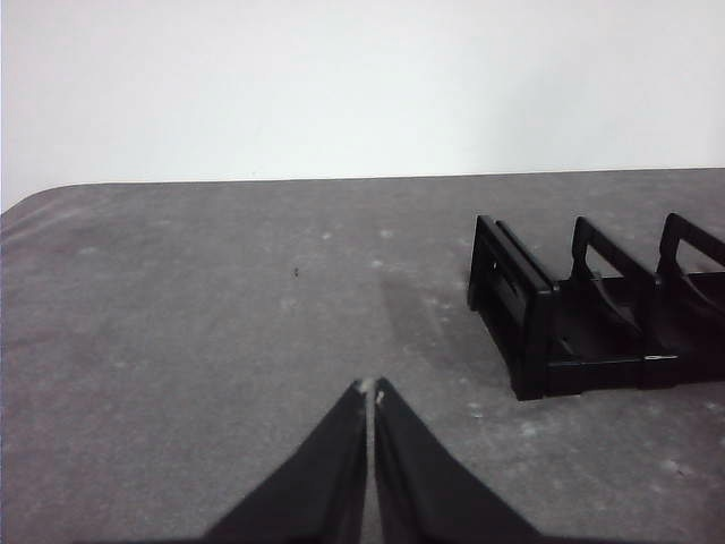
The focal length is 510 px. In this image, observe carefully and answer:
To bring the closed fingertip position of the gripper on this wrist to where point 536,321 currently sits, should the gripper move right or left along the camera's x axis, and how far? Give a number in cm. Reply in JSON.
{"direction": "right", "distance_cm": 9.6}

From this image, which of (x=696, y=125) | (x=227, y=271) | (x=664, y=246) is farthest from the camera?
(x=696, y=125)

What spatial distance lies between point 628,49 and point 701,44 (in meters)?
0.106

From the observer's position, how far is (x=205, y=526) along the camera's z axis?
0.249 m

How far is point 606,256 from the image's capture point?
0.362 m

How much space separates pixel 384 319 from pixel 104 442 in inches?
8.19

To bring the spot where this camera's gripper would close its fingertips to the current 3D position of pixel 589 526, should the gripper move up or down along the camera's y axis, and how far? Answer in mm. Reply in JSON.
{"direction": "down", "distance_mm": 93}

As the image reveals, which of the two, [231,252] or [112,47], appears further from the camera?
[112,47]

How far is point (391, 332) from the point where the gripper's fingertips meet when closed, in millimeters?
271

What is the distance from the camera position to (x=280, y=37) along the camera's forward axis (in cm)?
65.9

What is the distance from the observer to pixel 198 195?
0.673 meters

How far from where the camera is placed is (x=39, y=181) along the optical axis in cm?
71.3

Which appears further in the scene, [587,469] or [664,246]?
[664,246]

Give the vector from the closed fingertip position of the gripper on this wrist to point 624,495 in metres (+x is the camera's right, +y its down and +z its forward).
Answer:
(0.129, 0.085, 0.141)

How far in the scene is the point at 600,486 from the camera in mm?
270

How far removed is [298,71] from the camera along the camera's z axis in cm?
67.9

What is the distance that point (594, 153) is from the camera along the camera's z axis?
2.520ft

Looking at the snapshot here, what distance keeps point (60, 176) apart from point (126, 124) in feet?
0.402

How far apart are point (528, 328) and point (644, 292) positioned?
80 mm

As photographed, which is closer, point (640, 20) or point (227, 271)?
point (227, 271)

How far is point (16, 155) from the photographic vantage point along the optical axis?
2.278 feet

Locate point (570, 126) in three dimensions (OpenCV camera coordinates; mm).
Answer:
(287, -211, 745)

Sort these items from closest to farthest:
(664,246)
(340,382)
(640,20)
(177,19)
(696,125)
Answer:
(340,382) → (664,246) → (177,19) → (640,20) → (696,125)

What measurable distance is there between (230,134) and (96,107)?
171 mm

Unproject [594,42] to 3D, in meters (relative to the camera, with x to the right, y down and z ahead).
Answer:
(0.300, -0.310, 0.695)

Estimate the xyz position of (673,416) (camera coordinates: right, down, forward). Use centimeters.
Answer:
(18.4, 8.8, 31.5)

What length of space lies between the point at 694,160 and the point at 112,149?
84.8 centimetres
